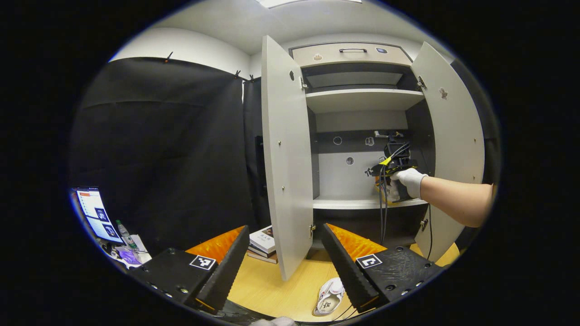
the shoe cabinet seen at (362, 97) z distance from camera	42.6 cm.
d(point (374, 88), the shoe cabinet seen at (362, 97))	26.4 cm.
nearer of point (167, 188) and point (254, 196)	Point (167, 188).
